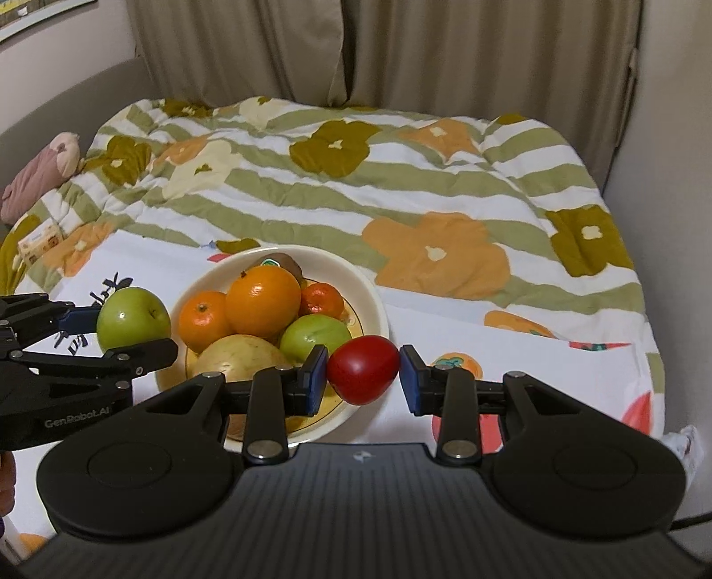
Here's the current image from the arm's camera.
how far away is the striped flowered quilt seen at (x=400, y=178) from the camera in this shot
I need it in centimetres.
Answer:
71.2 cm
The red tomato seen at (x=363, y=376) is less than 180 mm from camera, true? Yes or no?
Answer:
yes
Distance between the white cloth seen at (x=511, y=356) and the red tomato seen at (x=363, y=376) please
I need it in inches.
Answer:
7.5 in
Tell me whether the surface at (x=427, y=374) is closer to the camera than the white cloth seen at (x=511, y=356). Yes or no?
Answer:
yes
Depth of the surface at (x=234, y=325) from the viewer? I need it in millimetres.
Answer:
233 mm
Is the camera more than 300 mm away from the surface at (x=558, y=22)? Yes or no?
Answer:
yes
